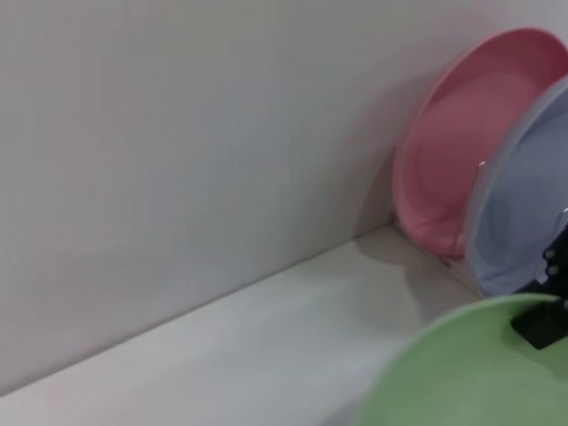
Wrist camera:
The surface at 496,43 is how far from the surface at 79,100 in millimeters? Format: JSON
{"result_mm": 301}
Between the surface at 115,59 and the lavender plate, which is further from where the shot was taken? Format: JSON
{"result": "lavender plate"}
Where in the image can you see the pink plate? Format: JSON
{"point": [461, 151]}
